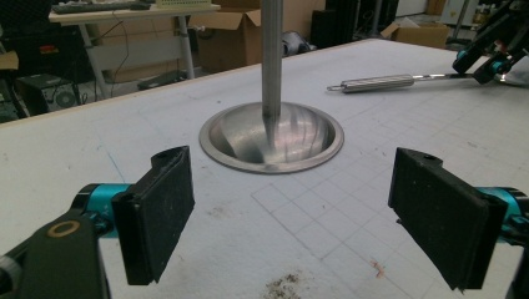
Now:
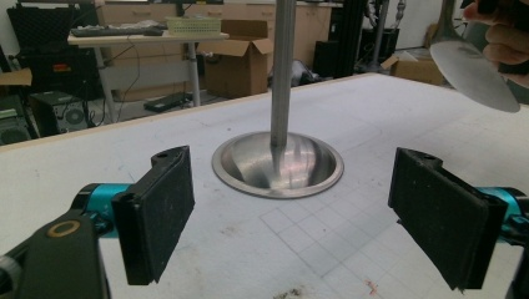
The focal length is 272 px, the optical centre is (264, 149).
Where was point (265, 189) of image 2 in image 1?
[257, 164]
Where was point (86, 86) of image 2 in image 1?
[75, 68]
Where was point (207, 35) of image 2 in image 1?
[197, 7]
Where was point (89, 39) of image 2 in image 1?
[71, 15]
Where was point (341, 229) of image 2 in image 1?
[342, 205]
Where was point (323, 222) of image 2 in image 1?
[322, 197]
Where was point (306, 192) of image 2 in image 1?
[303, 165]
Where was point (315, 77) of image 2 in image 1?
[312, 49]
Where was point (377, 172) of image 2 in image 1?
[381, 141]
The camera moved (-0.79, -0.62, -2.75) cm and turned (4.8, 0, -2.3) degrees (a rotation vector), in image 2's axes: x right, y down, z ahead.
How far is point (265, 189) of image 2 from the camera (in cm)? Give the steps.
Match in image 1: (257, 164)
Lens distortion: small
With the camera's turn undone = (257, 164) rotated by (-4.8, 0, 2.3) degrees = (256, 187)
Shift in x = 256 - 265 = -9 px, too small to triangulate
Depth by eye: about 26.3 cm
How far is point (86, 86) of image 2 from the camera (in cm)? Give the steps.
Match in image 1: (75, 68)
Lens distortion: small
With the camera's turn undone = (75, 68) rotated by (-4.8, 0, 2.3) degrees = (82, 85)
Shift in x = 82 - 86 = -4 px, too small to triangulate
Depth by eye: about 220.5 cm
